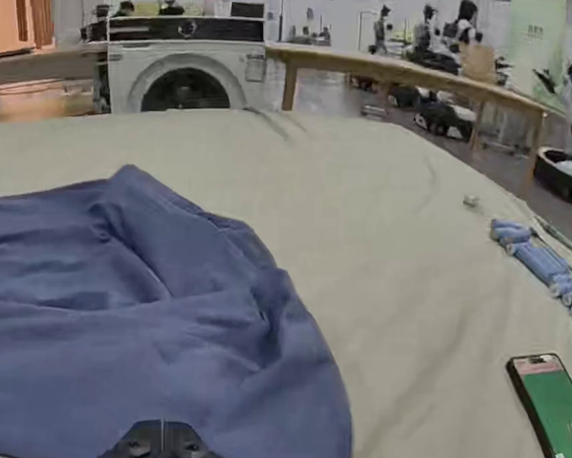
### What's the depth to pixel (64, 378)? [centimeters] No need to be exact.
20 centimeters

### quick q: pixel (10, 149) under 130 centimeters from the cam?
yes

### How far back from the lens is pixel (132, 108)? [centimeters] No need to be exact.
132 centimeters

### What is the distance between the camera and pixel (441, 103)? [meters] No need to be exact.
3.97 meters

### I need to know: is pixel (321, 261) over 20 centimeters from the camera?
yes

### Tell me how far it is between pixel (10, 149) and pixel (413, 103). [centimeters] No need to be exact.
504 centimeters

